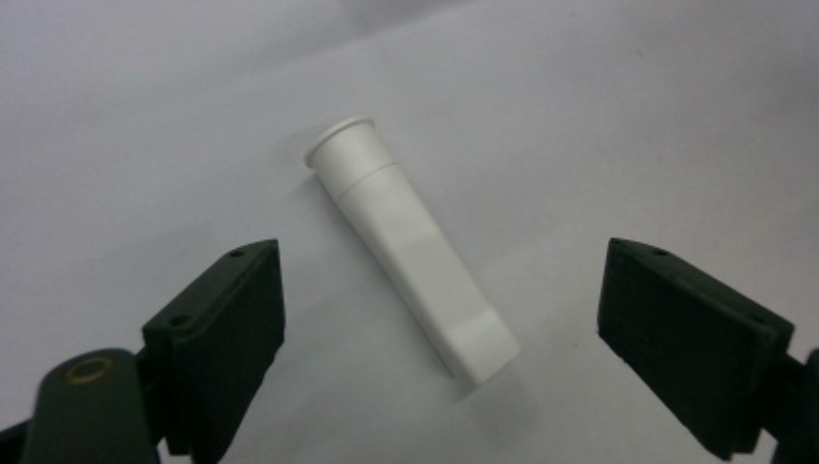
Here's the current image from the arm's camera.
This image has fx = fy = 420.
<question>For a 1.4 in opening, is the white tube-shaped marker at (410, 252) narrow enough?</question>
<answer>yes</answer>
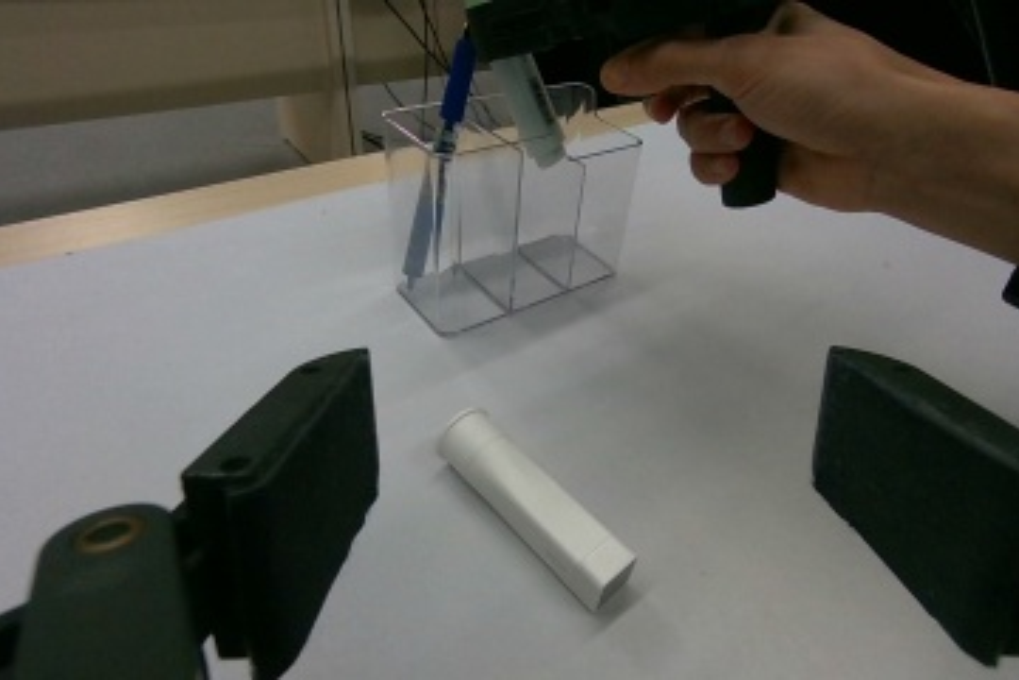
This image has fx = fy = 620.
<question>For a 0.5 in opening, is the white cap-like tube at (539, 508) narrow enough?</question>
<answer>no</answer>
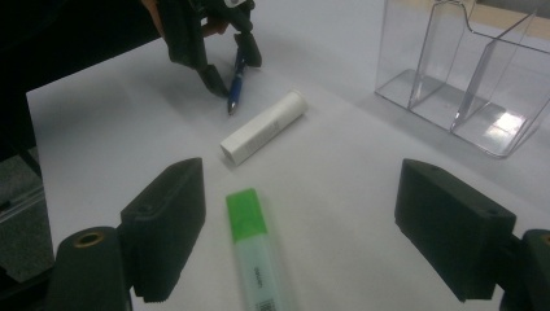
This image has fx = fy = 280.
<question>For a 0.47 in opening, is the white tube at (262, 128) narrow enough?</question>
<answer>no</answer>
